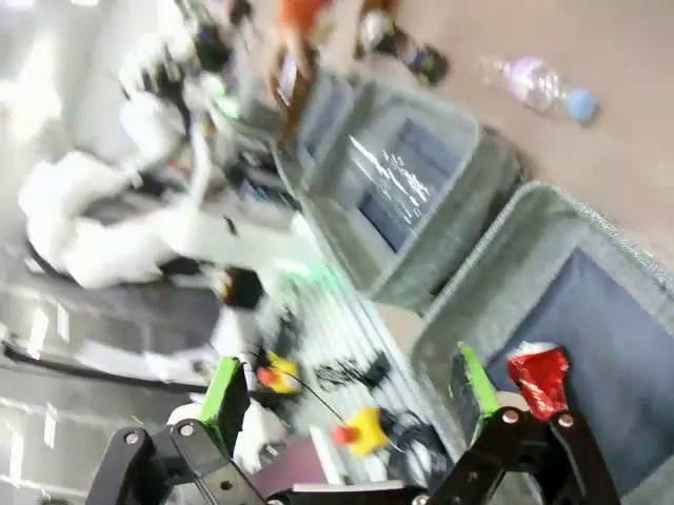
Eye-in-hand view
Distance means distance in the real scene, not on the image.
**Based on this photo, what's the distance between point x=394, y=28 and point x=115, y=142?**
517.6 cm

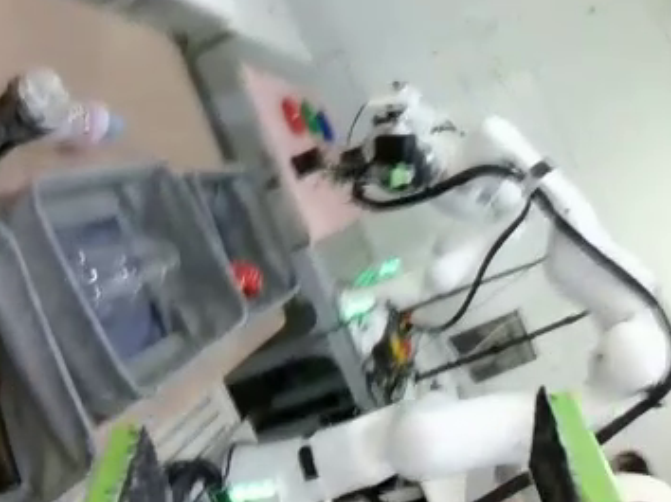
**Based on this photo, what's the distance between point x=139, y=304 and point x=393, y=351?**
162.9 cm

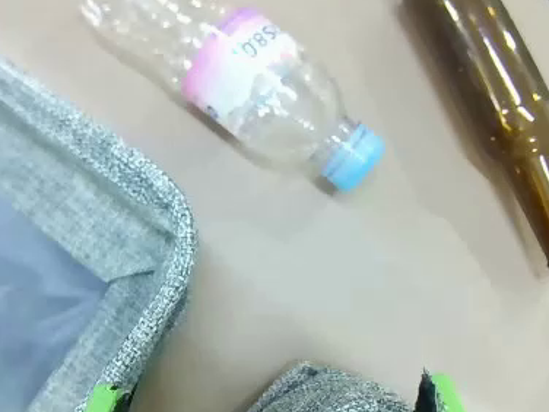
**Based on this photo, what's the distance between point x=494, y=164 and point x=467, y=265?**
6.6 cm

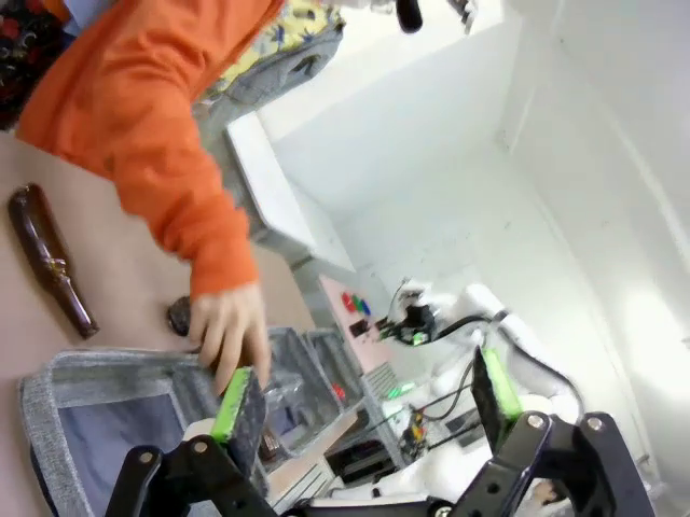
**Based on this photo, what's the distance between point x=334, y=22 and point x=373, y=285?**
291.2 cm

